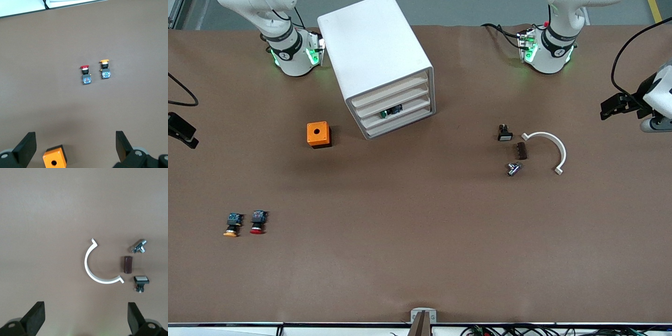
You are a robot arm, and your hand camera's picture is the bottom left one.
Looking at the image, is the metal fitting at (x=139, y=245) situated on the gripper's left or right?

right

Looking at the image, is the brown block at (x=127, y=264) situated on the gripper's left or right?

right

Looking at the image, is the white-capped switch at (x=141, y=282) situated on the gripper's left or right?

right

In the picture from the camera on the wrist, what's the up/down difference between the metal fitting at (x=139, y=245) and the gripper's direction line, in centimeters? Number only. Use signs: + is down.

-7.1

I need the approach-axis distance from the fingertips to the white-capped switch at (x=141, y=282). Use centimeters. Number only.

35.0

